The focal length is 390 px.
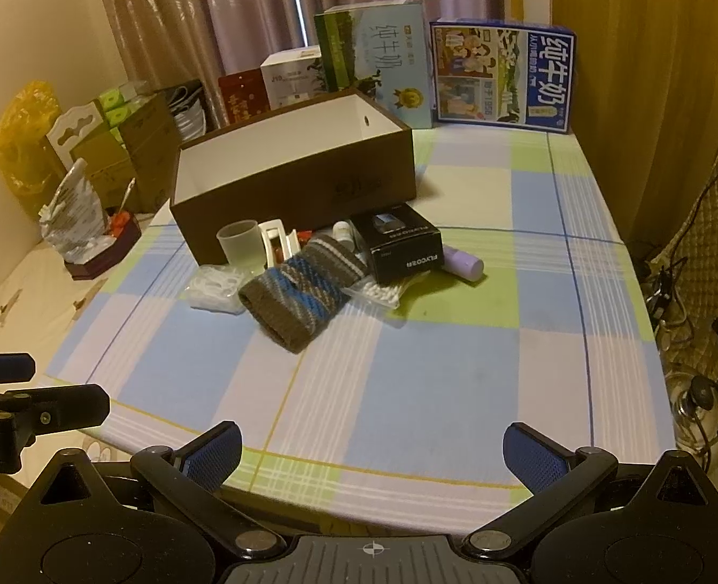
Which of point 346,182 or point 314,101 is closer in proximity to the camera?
point 346,182

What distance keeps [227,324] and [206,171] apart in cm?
36.9

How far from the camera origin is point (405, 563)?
49 mm

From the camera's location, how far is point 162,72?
1.697 m

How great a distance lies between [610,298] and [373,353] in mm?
290

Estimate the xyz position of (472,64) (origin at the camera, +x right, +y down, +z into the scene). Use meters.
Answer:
(0.218, -0.455, 0.677)

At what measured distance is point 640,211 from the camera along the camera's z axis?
0.877 m

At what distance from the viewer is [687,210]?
32.33 inches

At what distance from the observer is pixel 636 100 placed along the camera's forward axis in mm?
679

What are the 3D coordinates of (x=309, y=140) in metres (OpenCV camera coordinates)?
(-0.095, -0.291, 0.723)

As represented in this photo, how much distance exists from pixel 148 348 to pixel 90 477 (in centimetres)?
45.3

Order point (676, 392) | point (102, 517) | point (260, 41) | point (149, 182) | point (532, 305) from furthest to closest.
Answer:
point (260, 41) → point (149, 182) → point (676, 392) → point (532, 305) → point (102, 517)

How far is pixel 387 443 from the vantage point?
0.333 meters

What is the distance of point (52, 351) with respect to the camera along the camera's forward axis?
2.967ft

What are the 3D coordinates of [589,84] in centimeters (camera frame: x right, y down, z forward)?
(50.1, -47.6, 69.2)

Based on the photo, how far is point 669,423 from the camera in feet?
0.930

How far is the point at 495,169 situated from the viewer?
63.5cm

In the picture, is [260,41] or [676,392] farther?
[260,41]

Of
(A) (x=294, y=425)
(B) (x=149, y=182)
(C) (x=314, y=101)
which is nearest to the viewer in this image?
(A) (x=294, y=425)

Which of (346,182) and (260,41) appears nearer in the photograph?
(346,182)

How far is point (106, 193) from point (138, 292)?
1.007 metres

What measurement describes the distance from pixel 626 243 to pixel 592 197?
55.9 cm

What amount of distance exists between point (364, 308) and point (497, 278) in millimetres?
163
